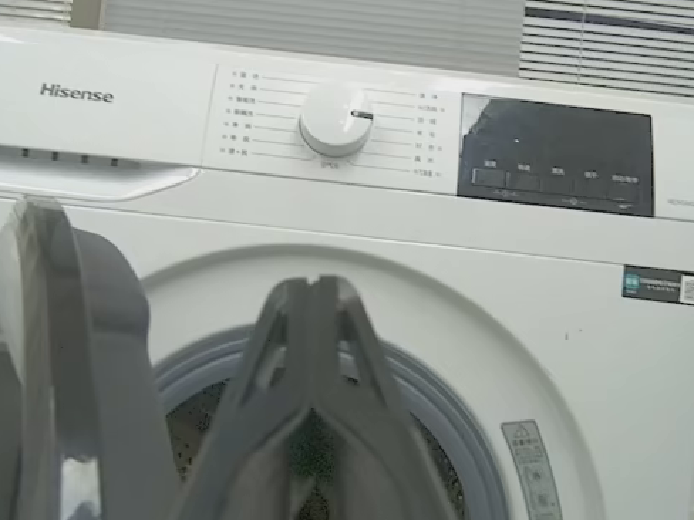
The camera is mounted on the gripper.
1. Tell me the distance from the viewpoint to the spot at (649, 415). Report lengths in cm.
I'd say 51.7cm.
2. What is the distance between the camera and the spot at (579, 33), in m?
About 1.424m.
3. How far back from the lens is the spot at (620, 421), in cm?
The spot at (620, 421) sits about 51.7cm away.
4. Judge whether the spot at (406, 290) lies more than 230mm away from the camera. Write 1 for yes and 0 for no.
1
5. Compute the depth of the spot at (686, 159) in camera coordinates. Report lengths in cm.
52.8cm or so.
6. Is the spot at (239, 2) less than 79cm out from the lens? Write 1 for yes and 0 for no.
0
